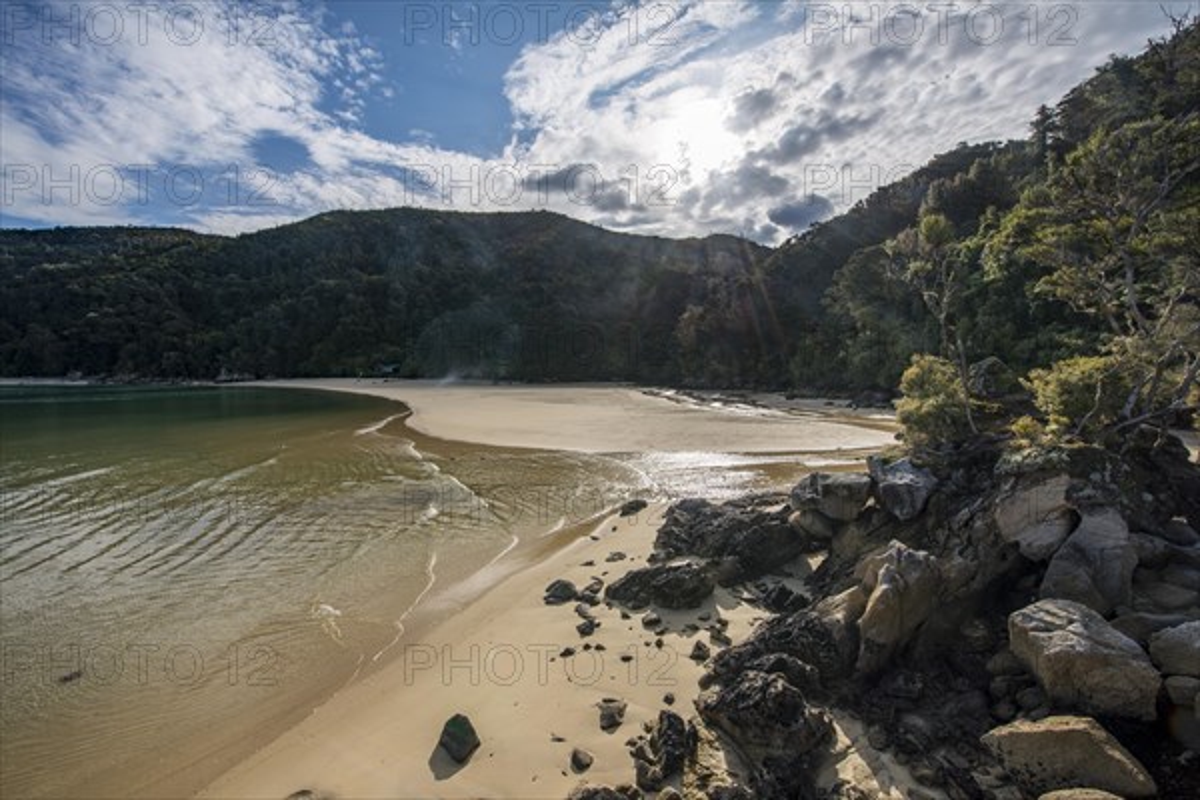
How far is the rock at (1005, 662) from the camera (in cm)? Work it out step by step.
Edges: (986, 667), (1024, 667)
Physical size ≈ 37.7 cm
Size in pixels = 1024 - 986 = 38 px
Focal length ≈ 550 px
Distance from the camera = focal length × physical size / size in pixels = 550 × 37.7 / 38 = 545.7 cm
